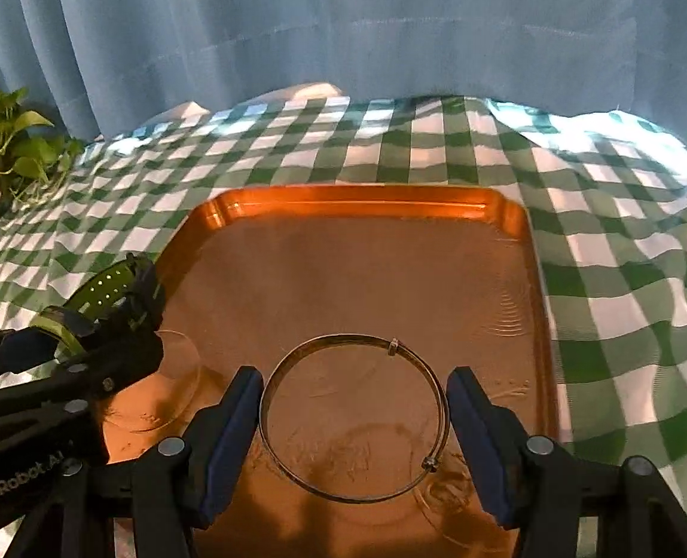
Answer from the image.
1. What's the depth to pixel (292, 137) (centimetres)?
38.1
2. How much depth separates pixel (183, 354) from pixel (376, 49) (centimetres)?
12.3
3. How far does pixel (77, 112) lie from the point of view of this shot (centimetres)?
44.2
